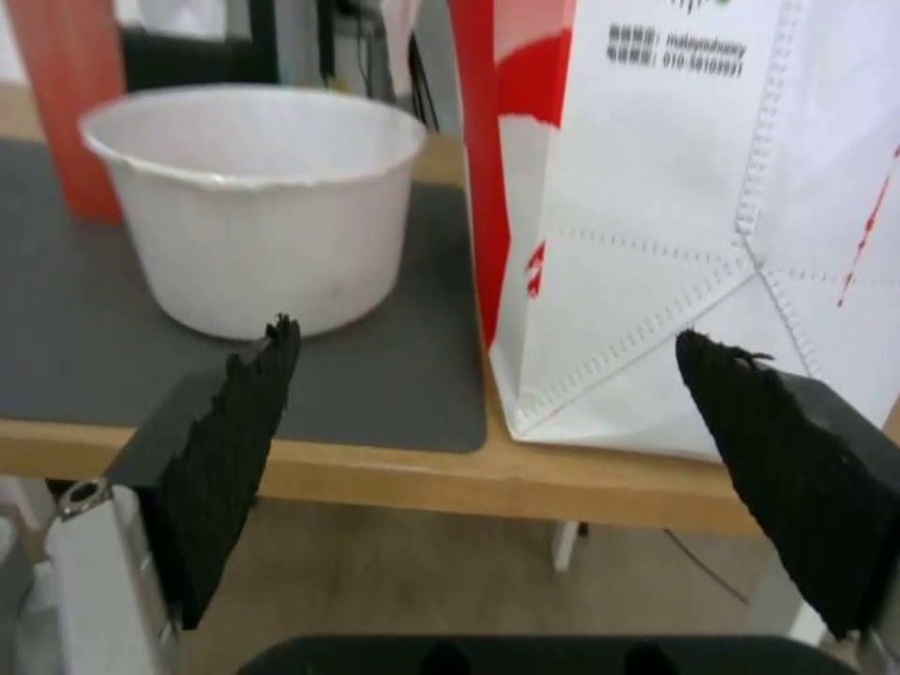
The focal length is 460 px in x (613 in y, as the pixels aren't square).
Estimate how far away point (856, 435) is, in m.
0.078
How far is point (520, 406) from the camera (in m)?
0.264
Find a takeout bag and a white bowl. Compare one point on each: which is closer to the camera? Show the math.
Takeout bag: pixel (675, 216), depth ≈ 21.5 cm
White bowl: pixel (253, 202), depth ≈ 25.2 cm
Compare the depths: 21.5 < 25.2
Closer to the camera: takeout bag
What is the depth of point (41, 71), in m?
0.370
